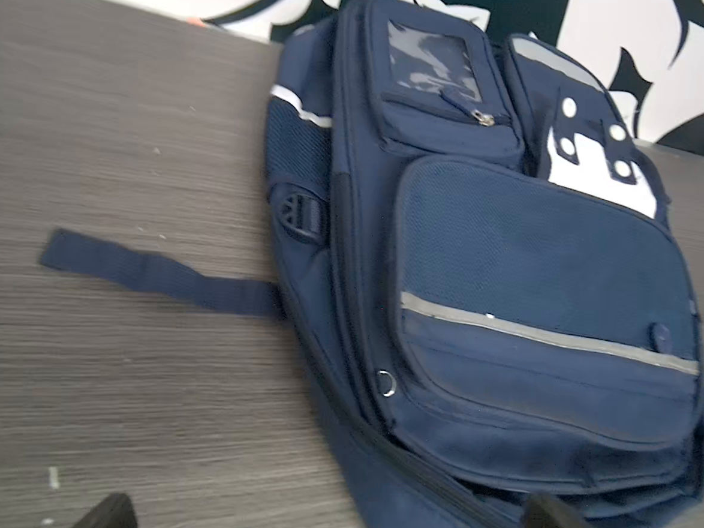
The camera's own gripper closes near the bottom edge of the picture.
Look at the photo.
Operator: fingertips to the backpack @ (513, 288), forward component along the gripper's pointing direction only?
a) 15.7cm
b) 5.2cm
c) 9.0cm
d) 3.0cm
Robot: a
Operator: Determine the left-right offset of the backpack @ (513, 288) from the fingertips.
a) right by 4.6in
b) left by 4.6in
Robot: a
